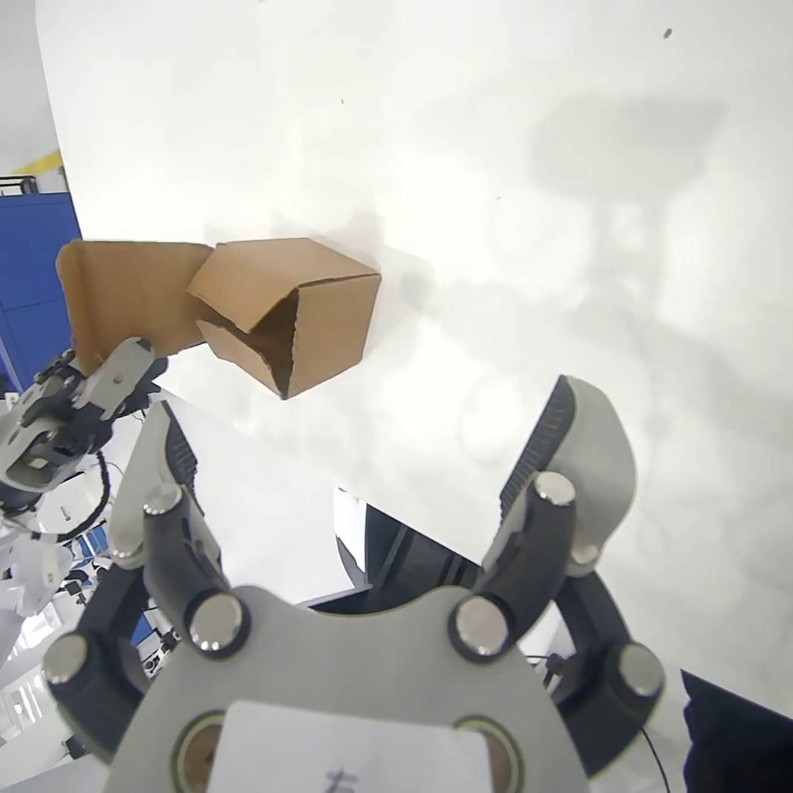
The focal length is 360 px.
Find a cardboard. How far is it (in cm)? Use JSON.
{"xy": [315, 293], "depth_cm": 20.7}
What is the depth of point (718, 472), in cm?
17.4
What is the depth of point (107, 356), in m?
0.219
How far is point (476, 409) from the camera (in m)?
0.248
